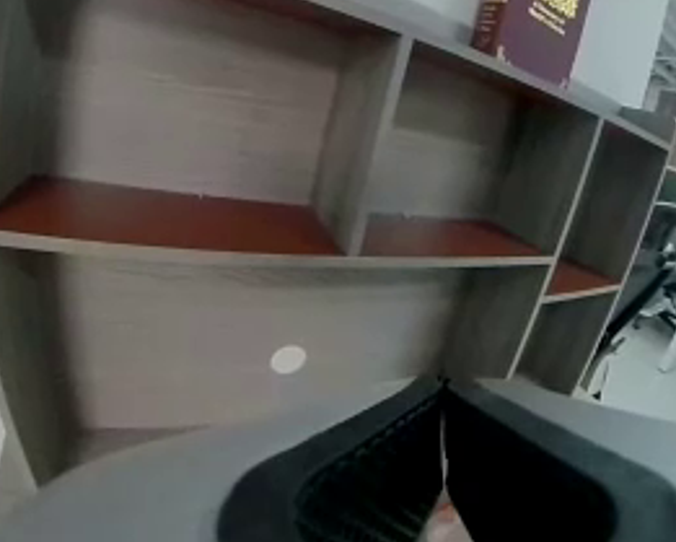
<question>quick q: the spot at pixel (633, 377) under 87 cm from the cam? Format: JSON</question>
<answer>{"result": false}</answer>
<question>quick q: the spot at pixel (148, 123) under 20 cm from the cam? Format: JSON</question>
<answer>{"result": false}</answer>
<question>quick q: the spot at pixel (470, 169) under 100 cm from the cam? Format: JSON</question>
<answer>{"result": true}</answer>
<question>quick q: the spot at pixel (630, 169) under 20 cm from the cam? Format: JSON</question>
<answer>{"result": false}</answer>
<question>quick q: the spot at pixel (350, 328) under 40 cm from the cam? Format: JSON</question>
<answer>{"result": false}</answer>
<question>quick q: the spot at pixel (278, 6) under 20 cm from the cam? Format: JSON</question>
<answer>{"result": false}</answer>
